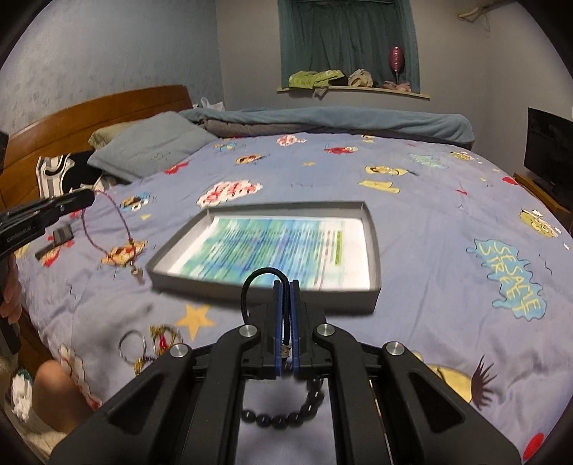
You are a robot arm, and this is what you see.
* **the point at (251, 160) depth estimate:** 30.2 inches
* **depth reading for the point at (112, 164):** 28.3 inches
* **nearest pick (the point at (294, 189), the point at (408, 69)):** The point at (294, 189)
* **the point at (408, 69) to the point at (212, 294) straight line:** 104.4 inches
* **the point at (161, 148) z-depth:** 34.5 inches
